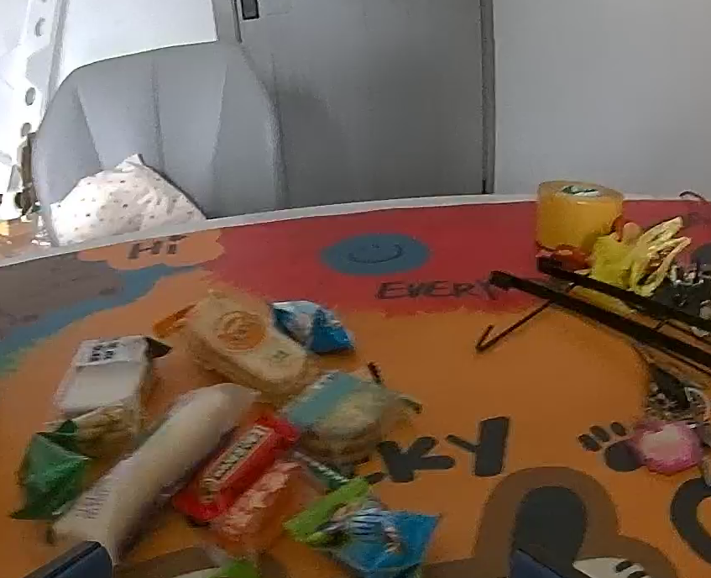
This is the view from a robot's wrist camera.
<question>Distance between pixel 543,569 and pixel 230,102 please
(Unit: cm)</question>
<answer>approximately 111.0 cm</answer>
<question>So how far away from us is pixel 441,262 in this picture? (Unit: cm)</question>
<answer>approximately 53.3 cm</answer>
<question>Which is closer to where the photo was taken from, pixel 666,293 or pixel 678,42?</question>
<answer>pixel 666,293</answer>
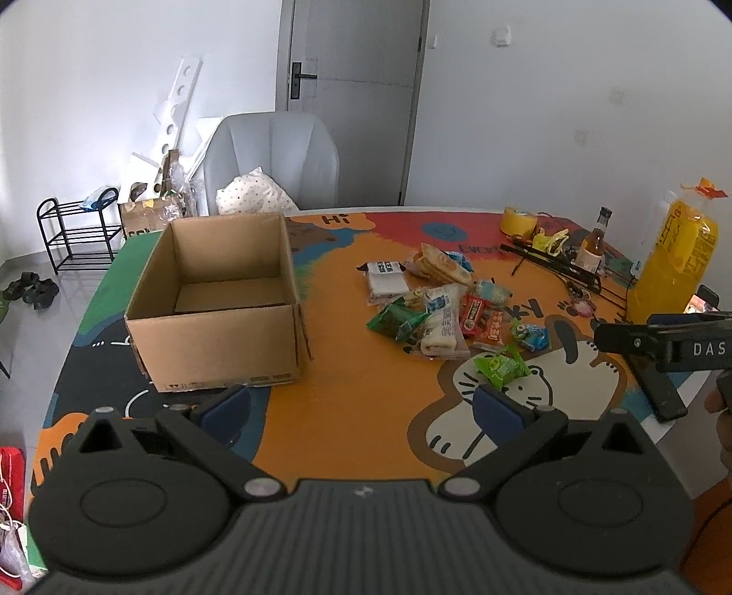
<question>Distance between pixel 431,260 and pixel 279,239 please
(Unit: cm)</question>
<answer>approximately 21.1 cm</answer>
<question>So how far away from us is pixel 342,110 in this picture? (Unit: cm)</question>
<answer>approximately 181.3 cm</answer>
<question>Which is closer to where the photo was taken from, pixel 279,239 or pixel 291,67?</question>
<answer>pixel 279,239</answer>
